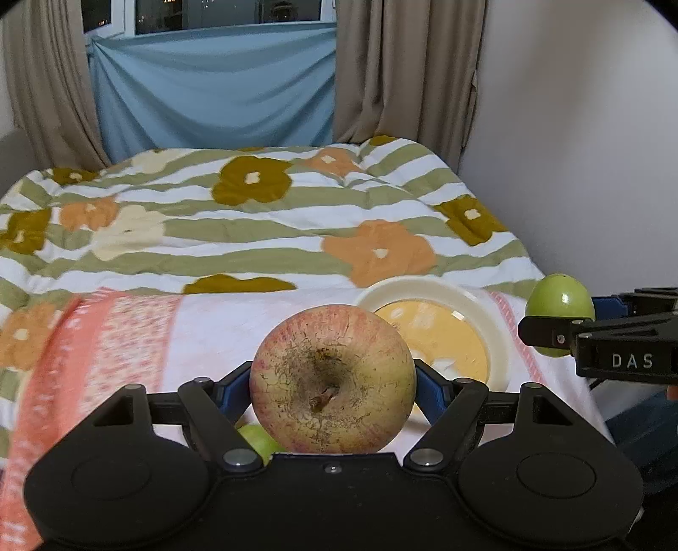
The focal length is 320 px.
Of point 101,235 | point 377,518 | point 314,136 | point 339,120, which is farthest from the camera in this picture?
point 314,136

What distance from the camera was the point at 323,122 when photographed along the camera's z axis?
1.360 metres

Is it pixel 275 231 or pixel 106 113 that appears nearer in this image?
pixel 275 231

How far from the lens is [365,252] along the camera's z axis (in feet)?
2.515

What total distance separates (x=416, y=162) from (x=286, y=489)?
116.3 cm

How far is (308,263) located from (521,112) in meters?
0.998

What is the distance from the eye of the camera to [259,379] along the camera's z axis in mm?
119

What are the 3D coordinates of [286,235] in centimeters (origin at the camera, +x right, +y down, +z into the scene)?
(-12.1, -15.0, 78.7)

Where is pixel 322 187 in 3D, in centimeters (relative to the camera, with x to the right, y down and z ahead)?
(-3.4, -30.6, 87.0)

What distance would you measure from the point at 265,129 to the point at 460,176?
0.972 metres

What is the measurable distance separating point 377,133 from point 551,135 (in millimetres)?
688

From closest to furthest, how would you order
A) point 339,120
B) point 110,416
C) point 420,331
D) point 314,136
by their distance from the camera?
1. point 110,416
2. point 420,331
3. point 339,120
4. point 314,136

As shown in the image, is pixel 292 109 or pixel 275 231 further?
pixel 292 109

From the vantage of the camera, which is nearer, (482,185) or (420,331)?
(420,331)

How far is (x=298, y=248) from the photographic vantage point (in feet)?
2.458

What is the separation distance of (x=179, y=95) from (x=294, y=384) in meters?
1.529

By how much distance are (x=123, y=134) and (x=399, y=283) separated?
1.543m

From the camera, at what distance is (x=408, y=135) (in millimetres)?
1221

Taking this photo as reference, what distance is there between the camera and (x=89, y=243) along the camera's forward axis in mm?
721

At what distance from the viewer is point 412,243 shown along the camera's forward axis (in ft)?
2.578

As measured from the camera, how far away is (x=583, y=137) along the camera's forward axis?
65.6cm

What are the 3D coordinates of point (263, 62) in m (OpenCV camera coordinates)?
(-0.310, -1.022, 1.098)

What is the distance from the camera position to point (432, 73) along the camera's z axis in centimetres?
106.7
